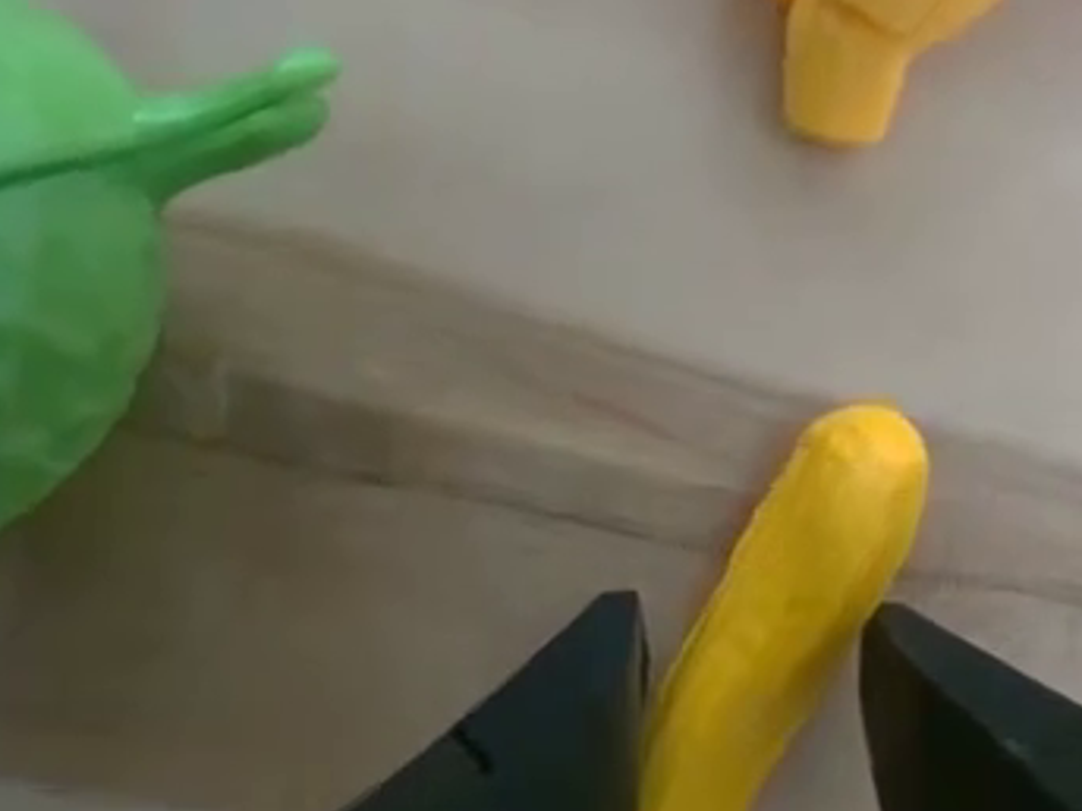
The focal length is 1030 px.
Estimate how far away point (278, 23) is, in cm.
10.1
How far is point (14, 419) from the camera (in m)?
0.071
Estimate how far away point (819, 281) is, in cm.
11.3
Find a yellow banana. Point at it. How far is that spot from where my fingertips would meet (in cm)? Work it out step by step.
Where the fingertips would meet: at (777, 645), depth ≈ 10.9 cm
Yellow banana: at (819, 554), depth ≈ 10.3 cm
Forward = object depth - fingertip depth = 10.3 - 10.9 = -0.6 cm
Right of the fingertips ≈ 0.4 cm
Down from the fingertips ≈ -1.0 cm
Total distance = √(forward² + right² + down²) = √((-0.6)² + 0.4² + (-1.0)²) = 1.2 cm
